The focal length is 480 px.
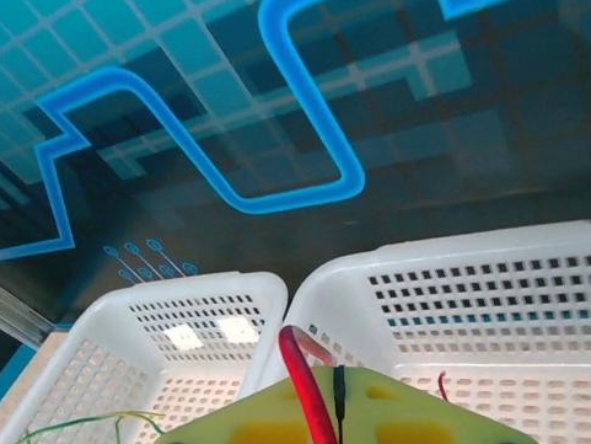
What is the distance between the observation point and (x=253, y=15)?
26.9 cm

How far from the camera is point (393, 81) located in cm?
26.8

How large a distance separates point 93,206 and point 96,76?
0.168 m

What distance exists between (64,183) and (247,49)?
0.271 m

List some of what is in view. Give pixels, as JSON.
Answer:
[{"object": "red cable", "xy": [313, 418]}]

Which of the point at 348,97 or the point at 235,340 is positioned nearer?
the point at 348,97

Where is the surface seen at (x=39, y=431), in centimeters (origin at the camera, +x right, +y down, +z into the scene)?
(-22.8, 18.7, 44.8)

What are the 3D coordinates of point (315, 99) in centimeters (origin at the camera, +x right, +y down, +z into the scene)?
(1.2, -7.6, 29.6)

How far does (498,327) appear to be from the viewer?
12.94 inches

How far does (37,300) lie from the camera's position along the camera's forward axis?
745 mm

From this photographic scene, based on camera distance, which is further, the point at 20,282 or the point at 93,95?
the point at 20,282

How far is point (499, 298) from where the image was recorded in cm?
31.5

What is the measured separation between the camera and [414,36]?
243 millimetres

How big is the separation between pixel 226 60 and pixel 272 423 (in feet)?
0.866

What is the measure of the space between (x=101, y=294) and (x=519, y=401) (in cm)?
51.8

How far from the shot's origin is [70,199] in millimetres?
487

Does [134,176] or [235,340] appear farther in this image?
[235,340]

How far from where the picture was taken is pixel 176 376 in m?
0.525
